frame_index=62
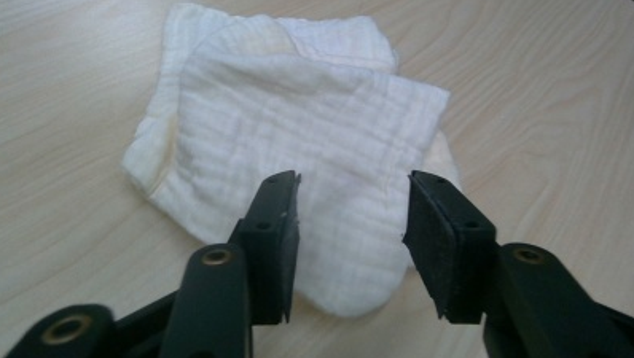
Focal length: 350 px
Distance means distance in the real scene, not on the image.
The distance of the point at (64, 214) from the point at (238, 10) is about sixteen centimetres.
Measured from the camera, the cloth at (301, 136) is fifteen centimetres away.
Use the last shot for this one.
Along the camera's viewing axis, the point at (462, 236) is seven centimetres out.
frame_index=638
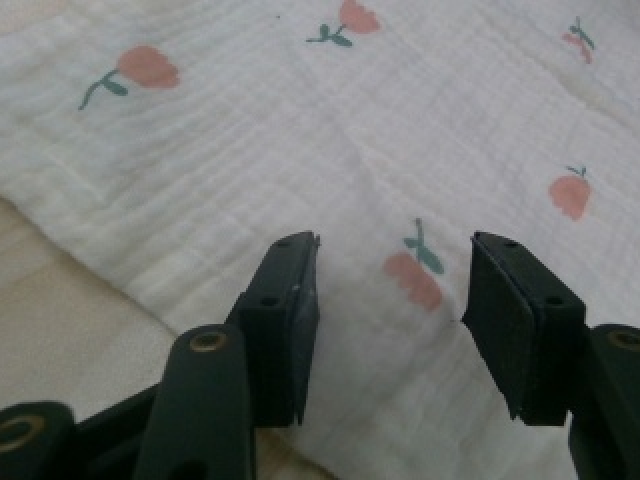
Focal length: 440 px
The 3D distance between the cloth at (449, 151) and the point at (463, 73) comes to four centimetres.
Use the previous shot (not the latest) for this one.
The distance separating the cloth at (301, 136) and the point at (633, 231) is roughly twenty-one centimetres.
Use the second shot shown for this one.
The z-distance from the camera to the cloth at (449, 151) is fifteen centimetres.
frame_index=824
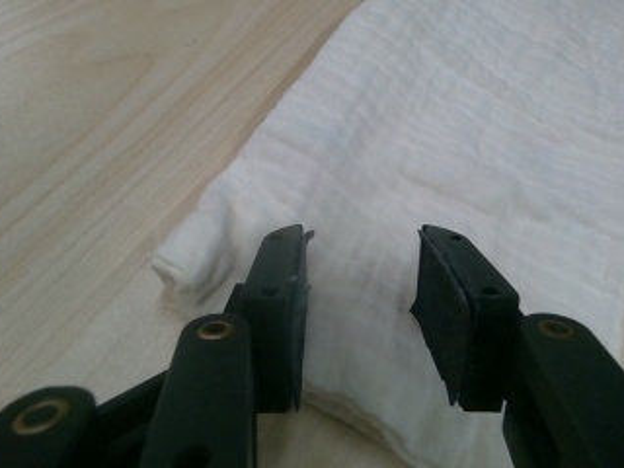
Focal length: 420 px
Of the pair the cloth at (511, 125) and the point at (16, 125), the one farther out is the cloth at (511, 125).
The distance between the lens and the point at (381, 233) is eleven centimetres.
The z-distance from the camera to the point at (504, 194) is thirteen centimetres.
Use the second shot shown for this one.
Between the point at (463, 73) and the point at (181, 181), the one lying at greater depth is the point at (463, 73).
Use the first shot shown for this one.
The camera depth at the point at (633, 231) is twenty-one centimetres.
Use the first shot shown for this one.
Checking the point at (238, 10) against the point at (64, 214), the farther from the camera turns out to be the point at (238, 10).
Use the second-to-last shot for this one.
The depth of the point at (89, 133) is twelve centimetres.
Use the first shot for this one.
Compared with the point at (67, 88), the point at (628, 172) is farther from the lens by five centimetres.
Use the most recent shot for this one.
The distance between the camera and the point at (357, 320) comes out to nine centimetres.
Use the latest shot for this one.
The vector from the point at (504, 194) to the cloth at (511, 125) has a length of four centimetres.
